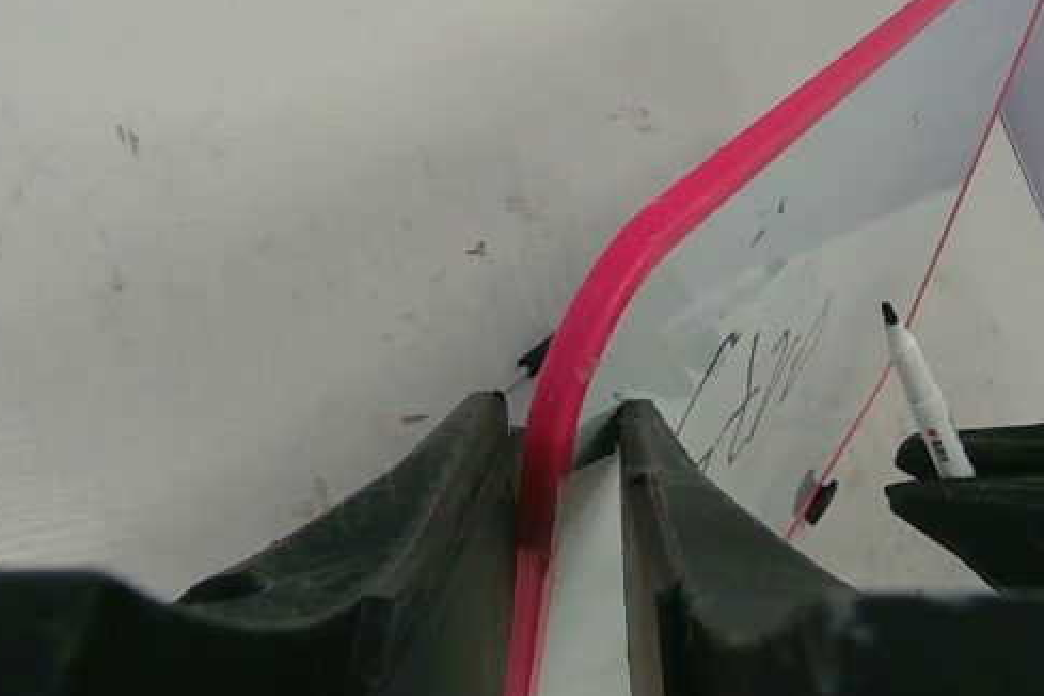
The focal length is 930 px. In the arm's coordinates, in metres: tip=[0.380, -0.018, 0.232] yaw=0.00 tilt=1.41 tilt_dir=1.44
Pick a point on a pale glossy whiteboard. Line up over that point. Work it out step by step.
Pale glossy whiteboard: at (722, 325)
Where the gripper would land: (563, 415)
Error right in the image ≈ 0.032 m
Error up in the image ≈ 0.025 m
Image right, in the arm's axes = (cos(yaw), sin(yaw)) = (cos(0.00), sin(0.00)) = (1.000, 0.000)
Image up, in the arm's axes = (-sin(yaw), cos(yaw)) = (0.000, 1.000)
Move = error right × image right + error up × image up = 0.032 × (1.000, 0.000) + 0.025 × (0.000, 1.000) = (0.032, 0.025) m
Target = tip + move = (0.380, -0.018) + (0.032, 0.025) = (0.412, 0.007) m
Length of the move = √(0.032² + 0.025²) = 0.041 m
Lined up before moving (within 0.02 m)? 0.041 ≥ 0.02, so no
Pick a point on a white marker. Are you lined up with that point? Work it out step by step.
White marker: at (929, 410)
Where the gripper would land: (563, 415)
Error right in the image ≈ 0.171 m
Error up in the image ≈ 0.055 m
Image right, in the arm's axes = (cos(yaw), sin(yaw)) = (cos(0.00), sin(0.00)) = (1.000, 0.000)
Image up, in the arm's axes = (-sin(yaw), cos(yaw)) = (0.000, 1.000)
Move = error right × image right + error up × image up = 0.171 × (1.000, 0.000) + 0.055 × (0.000, 1.000) = (0.171, 0.055) m
Target = tip + move = (0.380, -0.018) + (0.171, 0.055) = (0.551, 0.037) m
Length of the move = √(0.171² + 0.055²) = 0.180 m
Lined up (within 0.02 m)? 0.180 ≥ 0.02, so no
